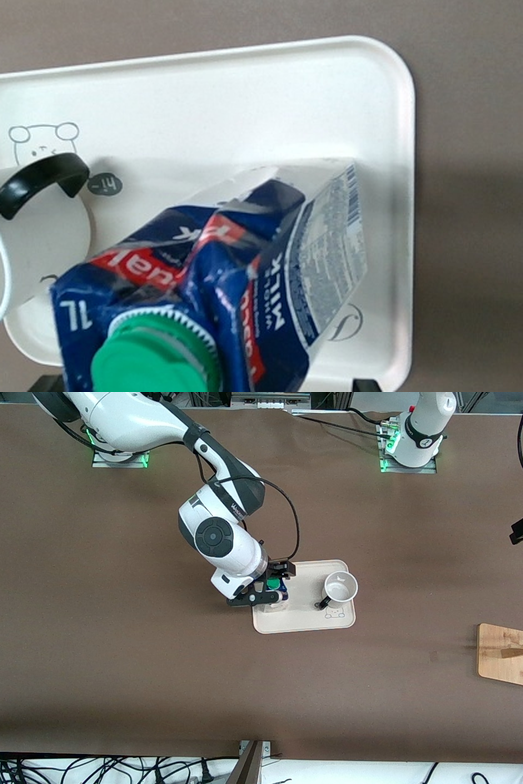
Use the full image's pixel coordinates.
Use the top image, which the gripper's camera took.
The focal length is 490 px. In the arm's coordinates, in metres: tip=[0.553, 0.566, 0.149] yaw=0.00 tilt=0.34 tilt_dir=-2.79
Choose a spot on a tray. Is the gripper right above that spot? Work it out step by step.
Tray: pixel (219, 100)
Spot straight below the gripper: (214, 391)
Error right in the picture ~ -0.053 m
Error up in the picture ~ 0.096 m
Picture right, in the arm's axes = (cos(yaw), sin(yaw)) = (cos(0.00), sin(0.00)) = (1.000, 0.000)
Picture up, in the arm's axes = (-sin(yaw), cos(yaw)) = (0.000, 1.000)
Move = error right * picture right + error up * picture up = -0.053 * (1.000, 0.000) + 0.096 * (0.000, 1.000) = (-0.053, 0.096) m
Goal = tip + move = (0.553, 0.566) + (-0.053, 0.096) = (0.500, 0.662) m
Length of the move = sqrt((-0.053)**2 + 0.096**2) = 0.110 m
Lined up (within 0.02 m)? 0.110 >= 0.02, so no
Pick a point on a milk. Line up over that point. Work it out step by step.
Milk: pixel (207, 327)
Spot straight below the gripper: (214, 391)
Error right in the picture ~ 0.015 m
Error up in the picture ~ 0.044 m
Picture right, in the arm's axes = (cos(yaw), sin(yaw)) = (cos(0.00), sin(0.00)) = (1.000, 0.000)
Picture up, in the arm's axes = (-sin(yaw), cos(yaw)) = (0.000, 1.000)
Move = error right * picture right + error up * picture up = 0.015 * (1.000, 0.000) + 0.044 * (0.000, 1.000) = (0.015, 0.044) m
Goal = tip + move = (0.553, 0.566) + (0.015, 0.044) = (0.568, 0.610) m
Length of the move = sqrt(0.015**2 + 0.044**2) = 0.046 m
Already lined up (within 0.02 m)? 0.046 >= 0.02, so no
